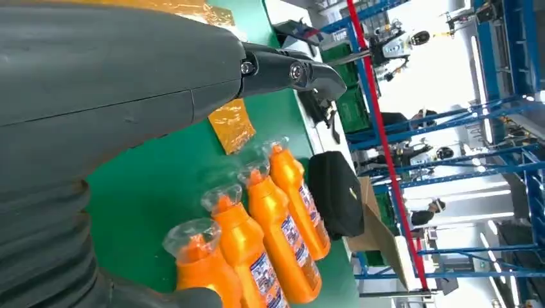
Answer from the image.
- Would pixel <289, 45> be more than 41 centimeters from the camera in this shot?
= Yes.
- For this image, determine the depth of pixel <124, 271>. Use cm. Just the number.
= 28.8
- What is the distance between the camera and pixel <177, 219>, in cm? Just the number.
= 36.7
